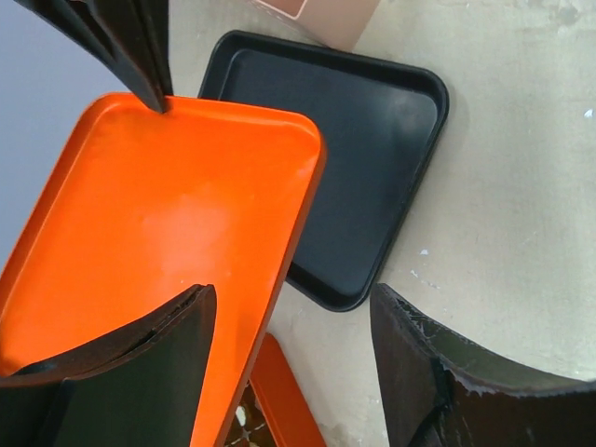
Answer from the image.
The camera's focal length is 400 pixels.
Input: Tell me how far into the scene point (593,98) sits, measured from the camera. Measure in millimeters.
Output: Roughly 288 mm.
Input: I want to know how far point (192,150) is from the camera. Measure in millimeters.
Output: About 246 mm.
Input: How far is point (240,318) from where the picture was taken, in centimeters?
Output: Around 19.4 cm.
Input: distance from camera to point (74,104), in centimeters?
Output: 62.7 cm from the camera.
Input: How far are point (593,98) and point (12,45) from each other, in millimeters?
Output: Roughly 697 mm in a straight line.
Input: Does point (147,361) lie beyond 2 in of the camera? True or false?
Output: true
